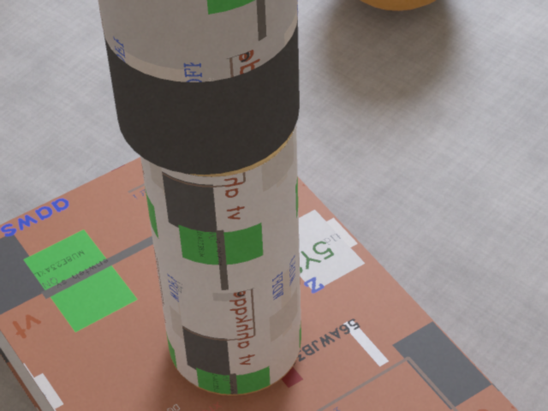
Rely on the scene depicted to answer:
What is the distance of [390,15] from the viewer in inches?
28.78

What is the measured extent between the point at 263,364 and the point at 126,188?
128mm

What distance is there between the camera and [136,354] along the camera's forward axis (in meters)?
0.549

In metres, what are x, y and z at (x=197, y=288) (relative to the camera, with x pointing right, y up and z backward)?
(-0.027, -0.029, -0.482)

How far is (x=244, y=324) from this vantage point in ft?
1.629

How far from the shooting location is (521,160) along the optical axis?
25.93 inches

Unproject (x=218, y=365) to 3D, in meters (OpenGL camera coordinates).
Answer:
(-0.021, -0.060, -0.515)

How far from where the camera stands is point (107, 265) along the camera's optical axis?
580mm

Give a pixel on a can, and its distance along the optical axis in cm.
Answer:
(229, 271), 47.3 cm

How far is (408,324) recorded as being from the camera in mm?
555

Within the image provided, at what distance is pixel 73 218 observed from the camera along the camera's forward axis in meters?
0.598

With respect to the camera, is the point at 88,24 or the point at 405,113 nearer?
the point at 405,113

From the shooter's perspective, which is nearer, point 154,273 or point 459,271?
point 154,273

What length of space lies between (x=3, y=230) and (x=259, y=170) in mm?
192

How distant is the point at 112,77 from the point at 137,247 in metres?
0.171

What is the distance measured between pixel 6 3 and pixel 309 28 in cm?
16.7

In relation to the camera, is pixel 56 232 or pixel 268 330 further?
pixel 56 232

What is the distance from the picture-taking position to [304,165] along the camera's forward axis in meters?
0.660
